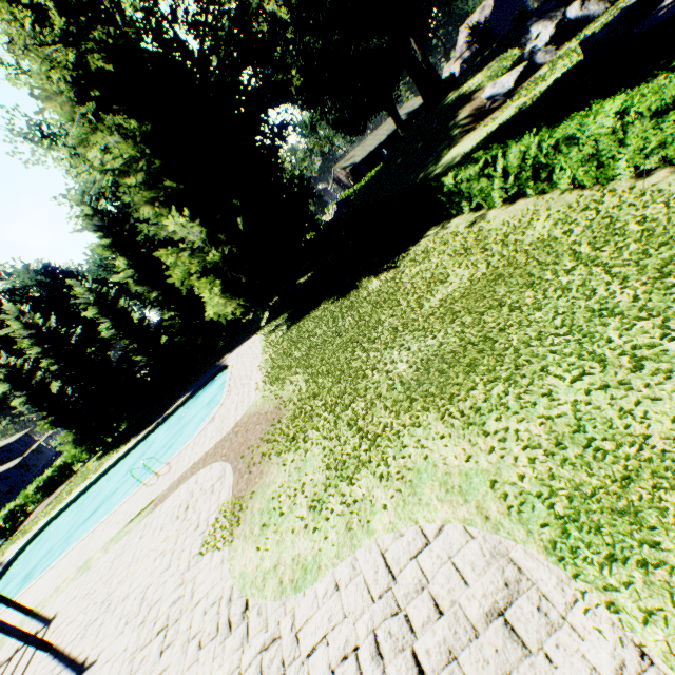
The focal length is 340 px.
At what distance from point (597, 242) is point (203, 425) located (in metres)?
16.6

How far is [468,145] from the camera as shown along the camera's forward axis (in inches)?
848

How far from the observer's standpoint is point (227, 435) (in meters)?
13.1

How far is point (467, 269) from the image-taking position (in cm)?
1002

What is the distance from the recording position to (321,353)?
12.7m

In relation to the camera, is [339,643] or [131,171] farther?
[131,171]

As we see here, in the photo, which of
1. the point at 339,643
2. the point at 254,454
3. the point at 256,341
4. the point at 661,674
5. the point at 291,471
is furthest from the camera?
the point at 256,341

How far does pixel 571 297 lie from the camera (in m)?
6.28

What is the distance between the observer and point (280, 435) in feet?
32.8

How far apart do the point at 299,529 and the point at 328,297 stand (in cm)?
1364

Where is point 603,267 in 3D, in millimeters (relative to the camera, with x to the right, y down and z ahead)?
(5003, -1317, 6340)

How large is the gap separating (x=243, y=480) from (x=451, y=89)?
39.5m

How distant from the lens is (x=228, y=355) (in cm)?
2609

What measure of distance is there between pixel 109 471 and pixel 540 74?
40917 mm

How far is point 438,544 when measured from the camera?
4.51 meters

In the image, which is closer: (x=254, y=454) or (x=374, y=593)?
(x=374, y=593)

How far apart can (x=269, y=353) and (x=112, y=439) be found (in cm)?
2693

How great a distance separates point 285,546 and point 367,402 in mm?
3449

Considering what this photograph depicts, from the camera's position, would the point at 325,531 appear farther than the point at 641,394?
Yes

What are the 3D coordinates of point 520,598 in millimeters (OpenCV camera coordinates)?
(1910, 2725, 3523)

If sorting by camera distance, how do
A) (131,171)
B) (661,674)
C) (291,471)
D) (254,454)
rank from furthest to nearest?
1. (131,171)
2. (254,454)
3. (291,471)
4. (661,674)

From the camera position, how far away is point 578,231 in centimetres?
779

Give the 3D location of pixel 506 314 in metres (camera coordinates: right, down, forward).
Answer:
(3.56, -0.48, 7.10)
